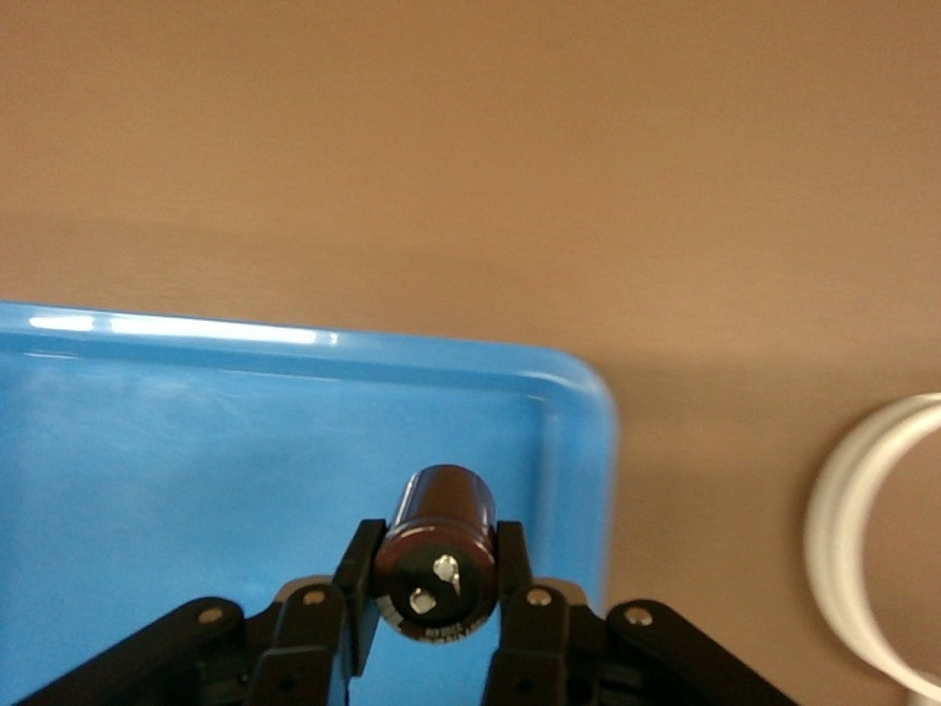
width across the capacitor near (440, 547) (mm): 28
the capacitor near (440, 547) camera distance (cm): 13
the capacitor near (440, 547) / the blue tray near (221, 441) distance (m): 0.19
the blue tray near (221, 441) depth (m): 0.28
